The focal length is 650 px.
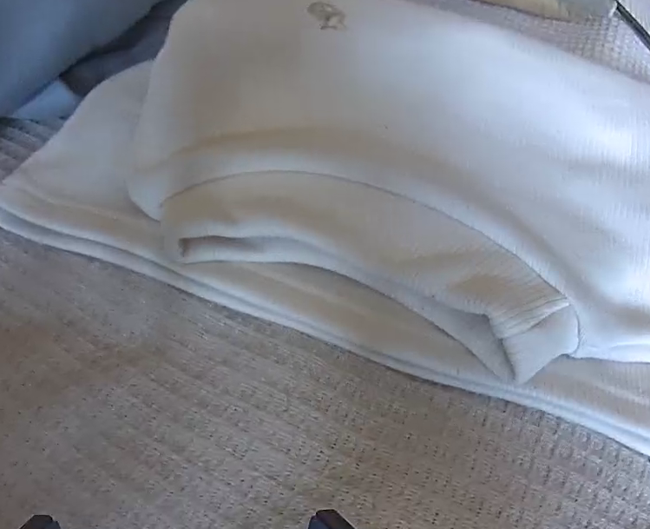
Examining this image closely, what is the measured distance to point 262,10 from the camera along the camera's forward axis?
0.946 feet

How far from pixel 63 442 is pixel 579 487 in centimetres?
18.9

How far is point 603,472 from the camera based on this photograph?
0.216 meters

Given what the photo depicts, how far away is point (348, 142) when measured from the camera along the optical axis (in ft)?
0.885

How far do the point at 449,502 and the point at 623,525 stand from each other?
0.070m

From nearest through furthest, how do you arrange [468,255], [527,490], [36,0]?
[527,490] → [468,255] → [36,0]

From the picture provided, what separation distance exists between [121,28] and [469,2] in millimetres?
273

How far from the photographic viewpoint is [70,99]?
0.325 m

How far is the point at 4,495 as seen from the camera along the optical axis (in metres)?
0.200

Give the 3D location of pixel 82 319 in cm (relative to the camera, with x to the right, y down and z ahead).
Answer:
(-9.9, 2.1, 25.3)

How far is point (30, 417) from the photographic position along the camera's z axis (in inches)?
8.72

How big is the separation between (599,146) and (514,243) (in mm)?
76

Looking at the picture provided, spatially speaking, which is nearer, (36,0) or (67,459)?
(67,459)

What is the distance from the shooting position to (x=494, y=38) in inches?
11.61

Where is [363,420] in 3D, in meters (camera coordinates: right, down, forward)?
(0.014, 0.055, 0.226)

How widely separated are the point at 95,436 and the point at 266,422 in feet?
0.206

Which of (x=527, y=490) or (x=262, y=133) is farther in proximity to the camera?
(x=262, y=133)

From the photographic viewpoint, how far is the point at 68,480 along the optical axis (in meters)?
0.206

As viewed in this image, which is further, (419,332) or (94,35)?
(94,35)

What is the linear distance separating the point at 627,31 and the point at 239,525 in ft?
1.562

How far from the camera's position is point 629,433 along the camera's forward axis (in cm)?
22.2

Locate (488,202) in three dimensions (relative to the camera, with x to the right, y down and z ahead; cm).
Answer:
(6.6, -2.6, 25.8)

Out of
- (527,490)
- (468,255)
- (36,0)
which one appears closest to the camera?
(527,490)
